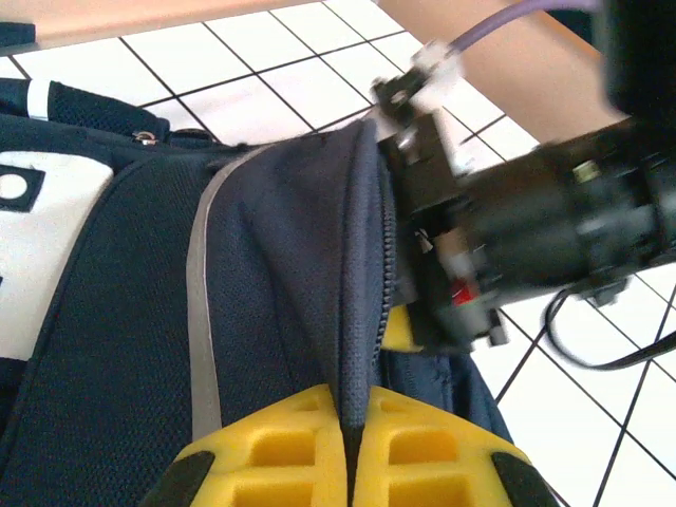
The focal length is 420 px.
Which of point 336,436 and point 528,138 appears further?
point 528,138

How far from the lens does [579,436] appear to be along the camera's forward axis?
341 mm

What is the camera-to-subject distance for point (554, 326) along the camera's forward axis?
1.310ft

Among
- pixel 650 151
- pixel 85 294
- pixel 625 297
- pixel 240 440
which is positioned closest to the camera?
pixel 240 440

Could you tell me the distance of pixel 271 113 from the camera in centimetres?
43.6

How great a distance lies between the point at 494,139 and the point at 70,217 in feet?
1.63

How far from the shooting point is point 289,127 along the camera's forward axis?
1.424 feet

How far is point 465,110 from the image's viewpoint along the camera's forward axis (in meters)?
0.56

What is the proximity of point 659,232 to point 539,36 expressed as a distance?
54.8 cm

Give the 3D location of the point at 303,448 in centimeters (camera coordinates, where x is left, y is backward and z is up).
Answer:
(0.6, -7.2, -3.3)

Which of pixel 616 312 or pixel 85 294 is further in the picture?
pixel 616 312

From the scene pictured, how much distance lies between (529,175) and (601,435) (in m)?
0.31

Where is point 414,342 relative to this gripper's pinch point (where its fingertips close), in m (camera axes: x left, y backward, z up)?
(-0.033, -0.090, -0.004)

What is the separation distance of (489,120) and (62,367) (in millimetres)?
558

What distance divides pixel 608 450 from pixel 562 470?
5.6 centimetres

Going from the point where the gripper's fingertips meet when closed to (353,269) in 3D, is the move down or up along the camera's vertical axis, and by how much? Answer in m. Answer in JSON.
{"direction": "up", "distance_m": 0.031}

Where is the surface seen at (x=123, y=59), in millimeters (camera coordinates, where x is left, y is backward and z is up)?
(211, -409, 194)

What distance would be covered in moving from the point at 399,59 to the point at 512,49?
0.17 metres

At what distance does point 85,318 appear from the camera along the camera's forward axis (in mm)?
194

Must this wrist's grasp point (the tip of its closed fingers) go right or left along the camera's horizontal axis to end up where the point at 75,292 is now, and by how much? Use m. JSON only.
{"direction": "left", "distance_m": 0.127}

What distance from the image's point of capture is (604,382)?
38.1cm

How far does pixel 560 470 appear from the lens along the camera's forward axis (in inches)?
12.59

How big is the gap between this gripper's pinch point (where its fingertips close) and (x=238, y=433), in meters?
0.03

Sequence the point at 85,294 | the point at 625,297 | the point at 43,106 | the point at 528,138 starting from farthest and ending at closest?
1. the point at 528,138
2. the point at 625,297
3. the point at 43,106
4. the point at 85,294

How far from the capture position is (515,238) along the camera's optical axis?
148 mm

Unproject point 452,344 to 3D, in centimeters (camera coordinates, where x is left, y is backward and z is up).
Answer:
(-4.9, -17.6, -3.8)
